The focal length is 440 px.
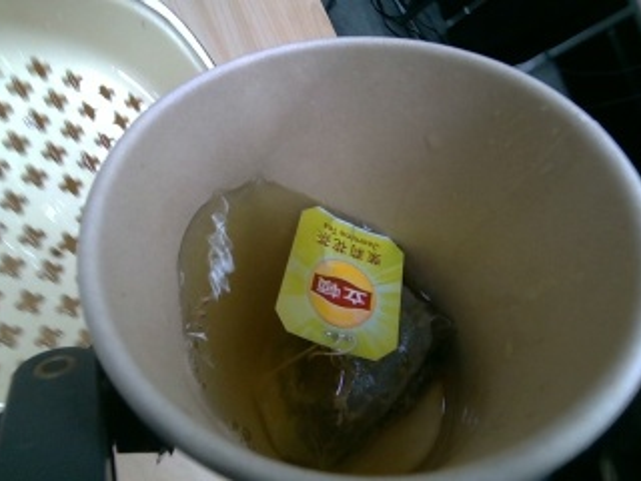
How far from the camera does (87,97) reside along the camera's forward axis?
15.7 cm

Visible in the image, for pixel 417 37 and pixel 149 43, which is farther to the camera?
pixel 417 37

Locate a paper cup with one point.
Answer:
(455,199)

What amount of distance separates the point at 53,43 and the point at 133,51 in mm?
27

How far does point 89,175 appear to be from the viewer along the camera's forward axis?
150 mm

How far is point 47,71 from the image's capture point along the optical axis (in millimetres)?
150

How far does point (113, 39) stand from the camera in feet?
0.51

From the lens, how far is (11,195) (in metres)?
0.13

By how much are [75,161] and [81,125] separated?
15mm

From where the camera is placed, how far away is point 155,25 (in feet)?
0.51

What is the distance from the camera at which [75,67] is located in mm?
156

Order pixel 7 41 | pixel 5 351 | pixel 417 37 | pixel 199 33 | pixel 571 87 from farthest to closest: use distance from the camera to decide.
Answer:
pixel 417 37 → pixel 571 87 → pixel 199 33 → pixel 7 41 → pixel 5 351

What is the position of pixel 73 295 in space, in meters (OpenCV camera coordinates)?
(-0.080, 0.018, 0.136)

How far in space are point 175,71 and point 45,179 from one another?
0.06m

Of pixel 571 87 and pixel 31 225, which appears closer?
pixel 31 225

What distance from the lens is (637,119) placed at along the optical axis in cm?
161.3

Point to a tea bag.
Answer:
(343, 385)

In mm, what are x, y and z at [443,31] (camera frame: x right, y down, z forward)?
(560, -956, 2013)
